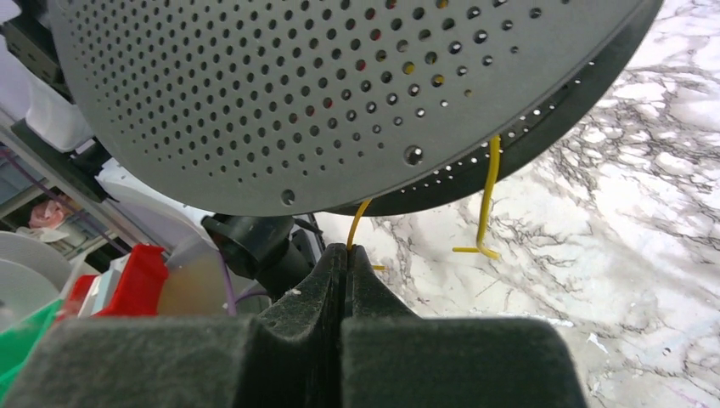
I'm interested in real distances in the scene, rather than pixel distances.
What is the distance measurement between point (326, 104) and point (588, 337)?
1.014ft

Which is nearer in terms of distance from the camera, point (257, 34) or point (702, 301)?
point (257, 34)

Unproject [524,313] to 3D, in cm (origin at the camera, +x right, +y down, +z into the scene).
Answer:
(14.5, 9.5, 32.8)

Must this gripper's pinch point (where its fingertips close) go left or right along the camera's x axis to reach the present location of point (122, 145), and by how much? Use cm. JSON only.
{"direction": "left", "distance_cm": 6.8}

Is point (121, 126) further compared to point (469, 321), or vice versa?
point (121, 126)

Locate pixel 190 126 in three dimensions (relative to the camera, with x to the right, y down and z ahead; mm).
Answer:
(-46, -22, 99)

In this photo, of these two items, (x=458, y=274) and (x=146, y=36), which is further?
(x=458, y=274)

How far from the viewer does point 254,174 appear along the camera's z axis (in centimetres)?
9.0

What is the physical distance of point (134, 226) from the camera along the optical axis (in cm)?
65.1

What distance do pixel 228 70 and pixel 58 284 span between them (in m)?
0.703

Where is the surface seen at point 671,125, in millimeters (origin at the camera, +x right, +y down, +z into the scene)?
(344, -90, 405)

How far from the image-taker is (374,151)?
7.5cm

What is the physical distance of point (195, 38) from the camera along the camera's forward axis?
3.77 inches

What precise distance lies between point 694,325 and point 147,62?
1.206ft

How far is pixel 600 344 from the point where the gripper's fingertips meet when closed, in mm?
250

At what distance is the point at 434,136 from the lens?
0.229ft

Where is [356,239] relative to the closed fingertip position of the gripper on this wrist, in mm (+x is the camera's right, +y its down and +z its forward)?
(-3, 26, 352)

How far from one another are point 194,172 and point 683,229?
395 millimetres

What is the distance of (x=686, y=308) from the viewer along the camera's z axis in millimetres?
276

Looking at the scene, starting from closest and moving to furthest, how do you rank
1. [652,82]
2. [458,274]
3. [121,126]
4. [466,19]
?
[466,19] → [121,126] → [458,274] → [652,82]

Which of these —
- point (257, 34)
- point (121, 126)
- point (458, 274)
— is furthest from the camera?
point (458, 274)

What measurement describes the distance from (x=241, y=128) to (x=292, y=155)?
17 mm

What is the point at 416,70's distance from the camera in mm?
71

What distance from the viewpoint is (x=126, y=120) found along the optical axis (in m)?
0.109

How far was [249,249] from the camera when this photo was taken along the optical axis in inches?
15.12

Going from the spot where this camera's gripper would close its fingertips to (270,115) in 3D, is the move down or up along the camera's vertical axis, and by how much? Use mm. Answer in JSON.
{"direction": "up", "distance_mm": 40}

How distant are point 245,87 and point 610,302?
335 mm
